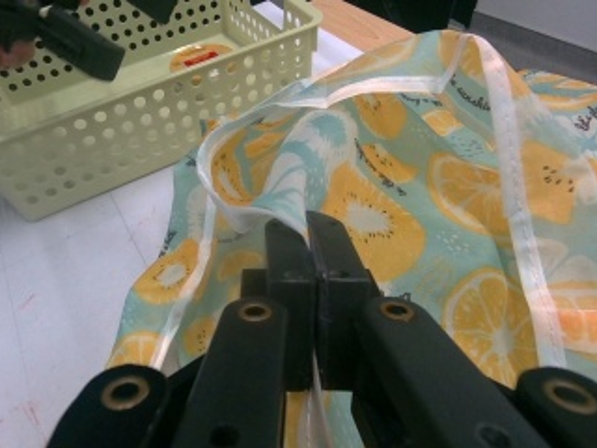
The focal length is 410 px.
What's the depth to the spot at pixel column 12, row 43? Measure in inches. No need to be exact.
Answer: Somewhere near 10 in.
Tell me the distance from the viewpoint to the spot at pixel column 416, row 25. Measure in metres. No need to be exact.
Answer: I'd say 1.37 m.
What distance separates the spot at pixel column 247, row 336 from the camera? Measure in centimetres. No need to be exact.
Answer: About 6 cm.
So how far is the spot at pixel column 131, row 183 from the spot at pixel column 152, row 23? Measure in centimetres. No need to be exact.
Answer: The distance is about 22 cm.
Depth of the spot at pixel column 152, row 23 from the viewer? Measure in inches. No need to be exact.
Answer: Estimated at 17 in.
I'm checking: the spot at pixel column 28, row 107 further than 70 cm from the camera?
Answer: no
